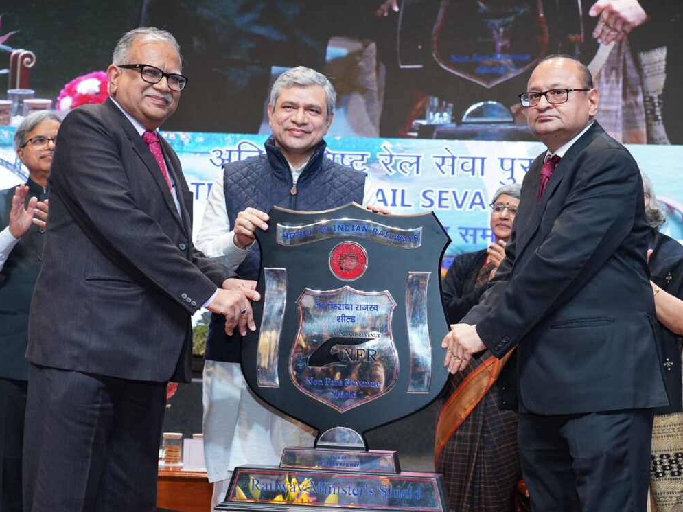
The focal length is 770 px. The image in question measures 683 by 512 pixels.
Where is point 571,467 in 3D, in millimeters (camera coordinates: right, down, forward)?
(672, 619, 2253)

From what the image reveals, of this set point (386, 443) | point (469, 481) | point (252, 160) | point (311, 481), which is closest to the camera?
point (311, 481)

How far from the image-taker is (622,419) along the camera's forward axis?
2.12 meters

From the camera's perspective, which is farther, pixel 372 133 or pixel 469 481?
pixel 372 133

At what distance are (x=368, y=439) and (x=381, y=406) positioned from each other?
93.9 inches

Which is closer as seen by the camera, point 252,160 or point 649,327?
point 649,327

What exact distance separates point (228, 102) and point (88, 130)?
2320 millimetres

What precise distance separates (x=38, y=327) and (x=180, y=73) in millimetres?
866

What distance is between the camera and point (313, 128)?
2504 mm

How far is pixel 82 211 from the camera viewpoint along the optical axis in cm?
214

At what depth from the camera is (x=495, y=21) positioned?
4390 mm

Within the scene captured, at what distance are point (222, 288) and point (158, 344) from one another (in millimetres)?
258

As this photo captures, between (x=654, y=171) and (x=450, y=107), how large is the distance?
1187 mm

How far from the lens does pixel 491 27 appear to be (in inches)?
173

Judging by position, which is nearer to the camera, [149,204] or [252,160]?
[149,204]

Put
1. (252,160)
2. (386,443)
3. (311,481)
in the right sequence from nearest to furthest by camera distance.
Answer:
(311,481) < (252,160) < (386,443)

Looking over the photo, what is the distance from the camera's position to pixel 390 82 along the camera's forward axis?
14.4 feet

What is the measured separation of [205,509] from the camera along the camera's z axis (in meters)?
3.77

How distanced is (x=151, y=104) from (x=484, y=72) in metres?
2.57

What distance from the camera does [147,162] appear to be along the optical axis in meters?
2.28

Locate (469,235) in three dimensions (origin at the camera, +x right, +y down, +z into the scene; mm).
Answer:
(726, -115, 4386)

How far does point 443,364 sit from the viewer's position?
7.12ft

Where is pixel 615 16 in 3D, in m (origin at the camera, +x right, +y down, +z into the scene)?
(1.54, -1.34, 4.33)
